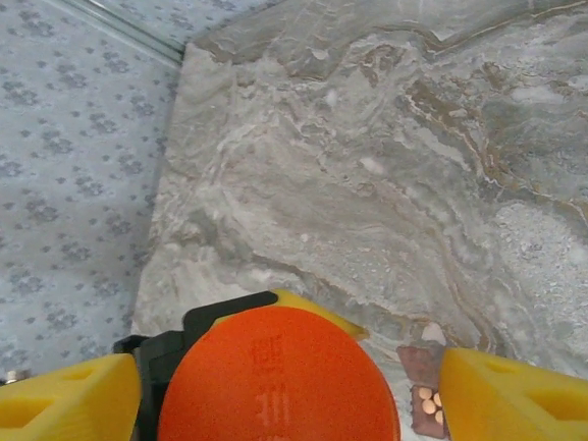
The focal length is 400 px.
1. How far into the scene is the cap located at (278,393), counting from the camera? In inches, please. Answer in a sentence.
It's roughly 3.1 in from the lens.
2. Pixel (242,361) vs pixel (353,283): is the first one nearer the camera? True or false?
true
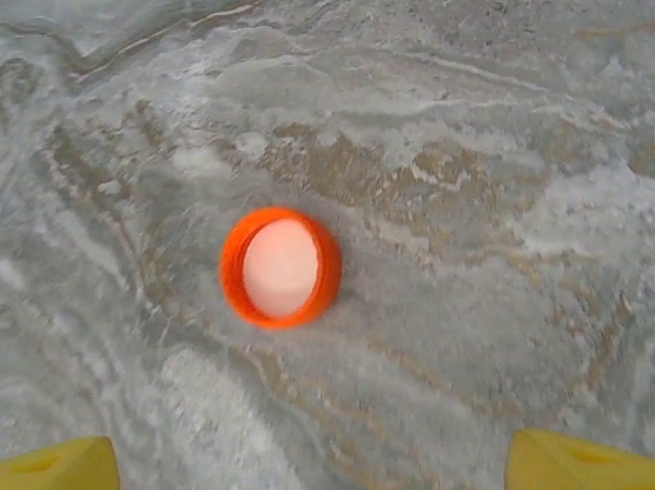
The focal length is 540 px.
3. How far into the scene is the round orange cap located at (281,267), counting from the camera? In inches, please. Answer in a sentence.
It's roughly 9.3 in from the lens.
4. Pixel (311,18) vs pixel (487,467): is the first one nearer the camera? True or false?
false
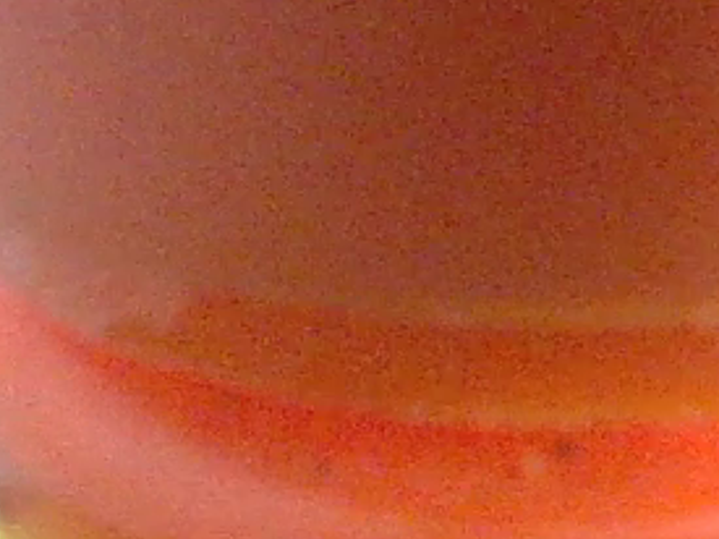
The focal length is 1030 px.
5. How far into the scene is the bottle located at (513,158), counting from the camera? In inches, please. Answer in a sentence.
It's roughly 1.8 in from the lens.
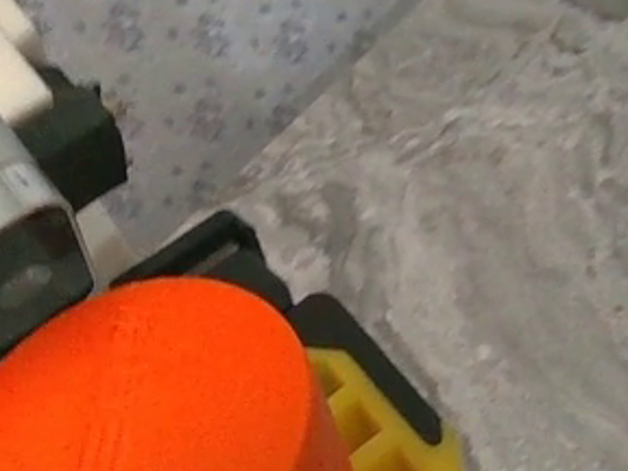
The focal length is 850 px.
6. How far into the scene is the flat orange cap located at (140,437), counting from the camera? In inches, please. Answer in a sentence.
It's roughly 4.0 in from the lens.
